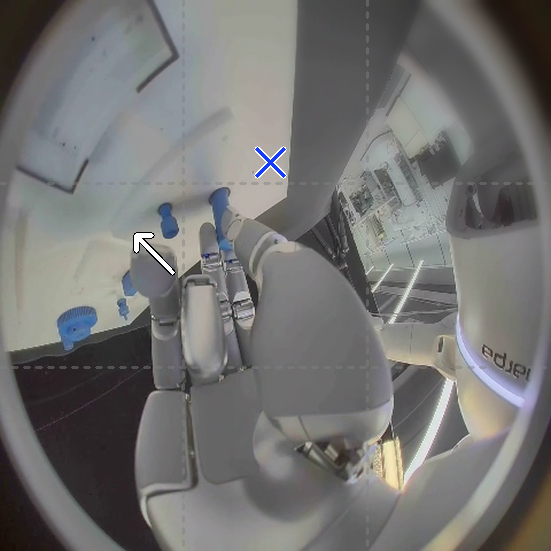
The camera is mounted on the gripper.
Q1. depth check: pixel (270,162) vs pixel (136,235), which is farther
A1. pixel (270,162)

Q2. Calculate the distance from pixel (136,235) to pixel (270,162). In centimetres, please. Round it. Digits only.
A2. 14

